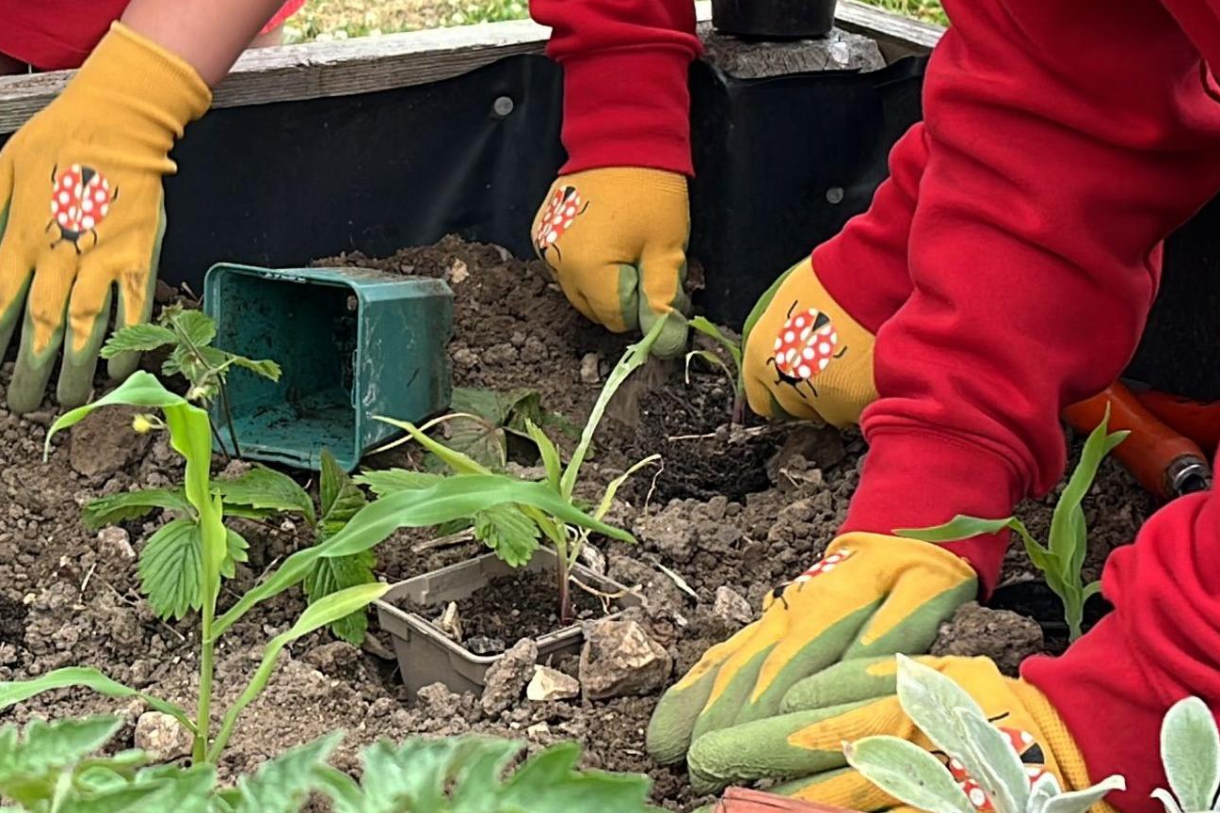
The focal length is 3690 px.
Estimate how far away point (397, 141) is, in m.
2.020
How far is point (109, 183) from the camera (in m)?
1.865
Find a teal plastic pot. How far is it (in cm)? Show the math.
Location: (327, 358)
Edges: (218, 390), (453, 337)
Span in the image = sqrt((453 - 218)**2 + (390 - 337)**2) = 241 px
True span ~ 11.7 cm
Distance = focal length * true span / span in the image = 3690 * 11.7 / 241 = 179.1 cm
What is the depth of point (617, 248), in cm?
188.0
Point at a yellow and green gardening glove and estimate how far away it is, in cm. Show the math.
Location: (843, 727)
Edges: (695, 745), (1082, 759)
Span in the image = sqrt((1082 - 695)**2 + (759 - 745)**2) = 387 px
True span ~ 14.7 cm
Distance = focal length * true span / span in the image = 3690 * 14.7 / 387 = 140.2 cm
